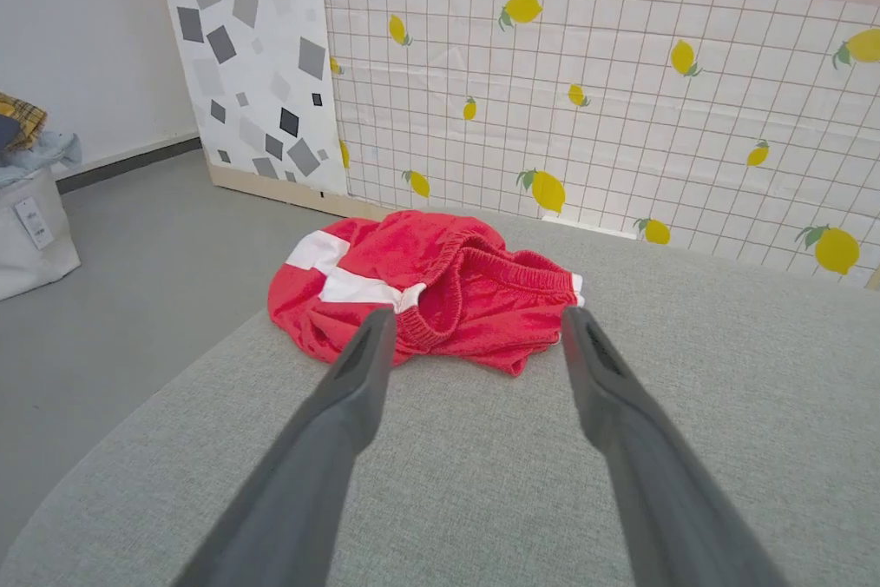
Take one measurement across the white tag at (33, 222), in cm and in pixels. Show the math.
Actual size ≈ 10.7 cm
Edges: (22, 200), (45, 245)
Size in the image = √((45 − 22)² + (245 − 200)²) = 51 px
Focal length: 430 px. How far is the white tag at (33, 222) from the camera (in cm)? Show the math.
Depth = focal length × actual size ÷ size in the image = 430 × 10.7 ÷ 51 = 90.2 cm
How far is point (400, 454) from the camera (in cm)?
24.3
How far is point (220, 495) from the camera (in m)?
0.23
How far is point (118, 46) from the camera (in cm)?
137.8
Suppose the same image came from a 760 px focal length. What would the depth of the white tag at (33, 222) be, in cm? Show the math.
Depth = focal length × actual size ÷ size in the image = 760 × 10.7 ÷ 51 = 159.5 cm
